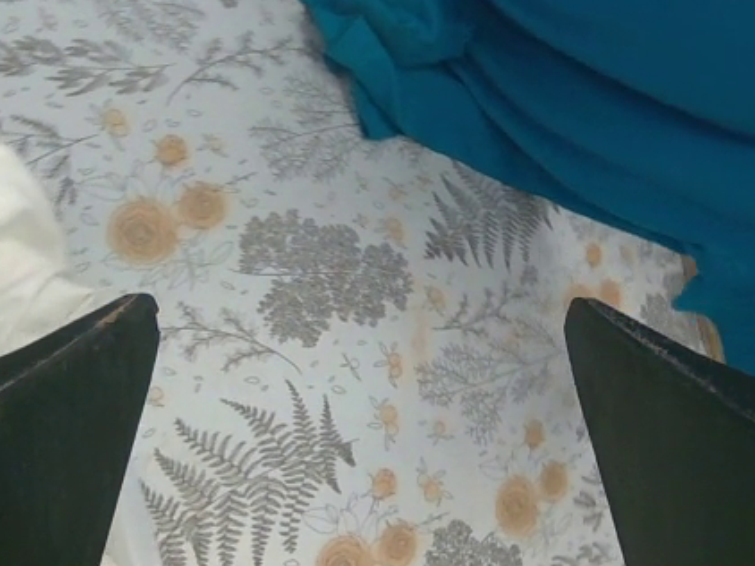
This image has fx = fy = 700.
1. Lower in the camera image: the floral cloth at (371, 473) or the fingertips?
the floral cloth at (371, 473)
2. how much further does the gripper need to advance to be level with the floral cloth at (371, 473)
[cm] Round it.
8 cm
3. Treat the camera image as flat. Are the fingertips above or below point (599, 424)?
above
